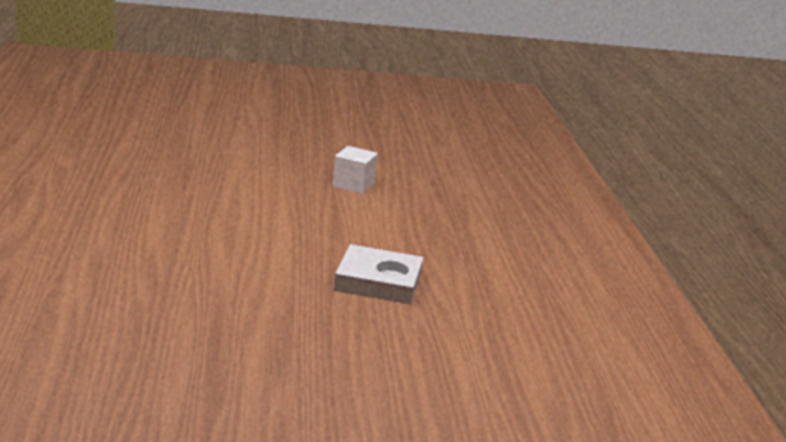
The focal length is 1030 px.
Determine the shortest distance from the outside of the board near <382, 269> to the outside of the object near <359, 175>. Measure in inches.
5.7
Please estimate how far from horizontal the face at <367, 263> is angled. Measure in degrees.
0
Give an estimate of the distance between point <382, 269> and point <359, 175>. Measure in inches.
6.9
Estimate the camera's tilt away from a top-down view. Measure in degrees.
65
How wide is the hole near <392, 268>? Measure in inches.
1.1
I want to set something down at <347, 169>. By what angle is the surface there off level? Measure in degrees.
90
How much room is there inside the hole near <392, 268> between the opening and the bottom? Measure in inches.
0.4
